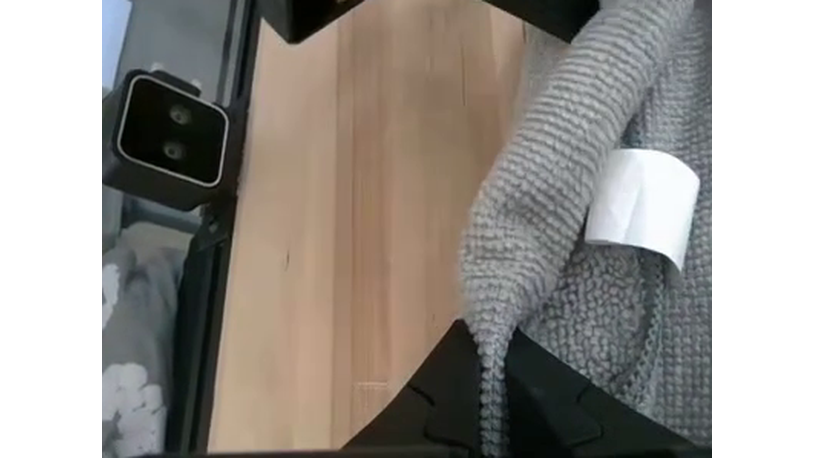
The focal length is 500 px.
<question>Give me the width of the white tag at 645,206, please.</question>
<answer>1.9 centimeters.</answer>
